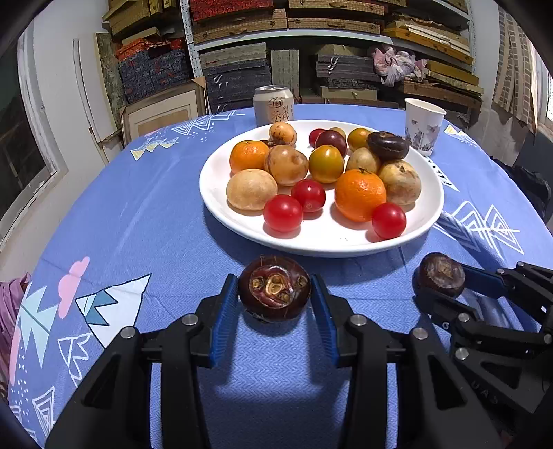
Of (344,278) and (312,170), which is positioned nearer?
(344,278)

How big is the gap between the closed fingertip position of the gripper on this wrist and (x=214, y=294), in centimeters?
5.0

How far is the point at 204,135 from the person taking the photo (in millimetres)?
388

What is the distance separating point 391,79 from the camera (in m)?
0.831

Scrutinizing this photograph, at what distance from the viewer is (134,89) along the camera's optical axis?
1023 millimetres

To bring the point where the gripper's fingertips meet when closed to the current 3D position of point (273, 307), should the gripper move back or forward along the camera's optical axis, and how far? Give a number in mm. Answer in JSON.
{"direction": "back", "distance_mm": 25}

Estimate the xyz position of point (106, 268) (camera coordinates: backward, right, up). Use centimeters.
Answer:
(-17.6, -18.1, -4.5)

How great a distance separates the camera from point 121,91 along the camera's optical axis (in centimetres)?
99.7

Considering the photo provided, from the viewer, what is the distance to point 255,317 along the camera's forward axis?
115 mm

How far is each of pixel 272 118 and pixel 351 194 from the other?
0.207 meters

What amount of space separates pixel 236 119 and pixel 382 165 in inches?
13.34

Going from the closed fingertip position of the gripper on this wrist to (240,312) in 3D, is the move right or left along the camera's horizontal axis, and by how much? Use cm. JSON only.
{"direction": "left", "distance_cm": 2.2}

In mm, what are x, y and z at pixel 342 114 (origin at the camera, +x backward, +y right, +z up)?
(-401, 152, 248)

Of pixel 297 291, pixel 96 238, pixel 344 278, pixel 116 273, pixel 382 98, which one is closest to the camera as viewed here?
pixel 297 291

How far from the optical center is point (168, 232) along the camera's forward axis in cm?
20.3

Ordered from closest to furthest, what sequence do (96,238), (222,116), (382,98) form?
(96,238) < (222,116) < (382,98)

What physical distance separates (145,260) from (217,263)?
0.079 metres

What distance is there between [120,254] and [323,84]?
1.308 meters

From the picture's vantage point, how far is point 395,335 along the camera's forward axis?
68mm

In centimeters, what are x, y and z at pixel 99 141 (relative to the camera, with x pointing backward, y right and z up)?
(-94.4, -111.7, 55.6)

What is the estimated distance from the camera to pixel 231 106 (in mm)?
1152

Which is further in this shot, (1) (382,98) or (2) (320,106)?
(1) (382,98)

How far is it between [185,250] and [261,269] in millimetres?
100

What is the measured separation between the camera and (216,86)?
1.047 m

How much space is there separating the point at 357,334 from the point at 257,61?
1325 millimetres

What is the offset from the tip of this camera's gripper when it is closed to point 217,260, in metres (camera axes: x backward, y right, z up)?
(-0.042, -0.046, 0.007)
